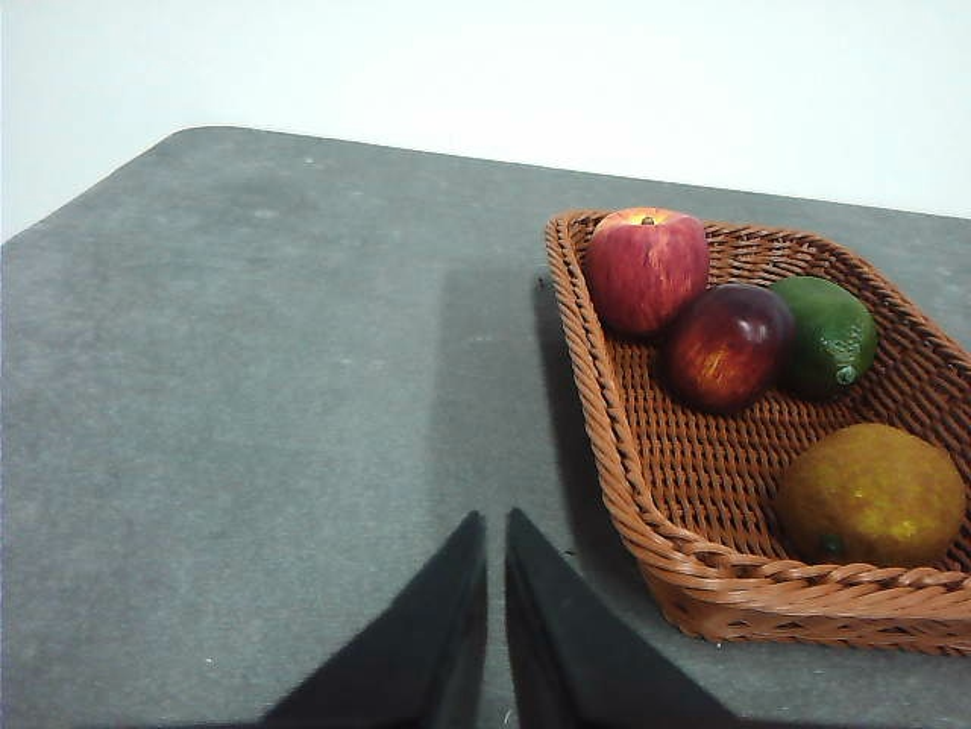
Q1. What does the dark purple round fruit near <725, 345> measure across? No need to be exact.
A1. 7 cm.

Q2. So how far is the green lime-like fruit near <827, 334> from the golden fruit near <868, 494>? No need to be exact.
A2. 12 cm.

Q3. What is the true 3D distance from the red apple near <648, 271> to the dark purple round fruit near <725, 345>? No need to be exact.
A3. 6 cm.

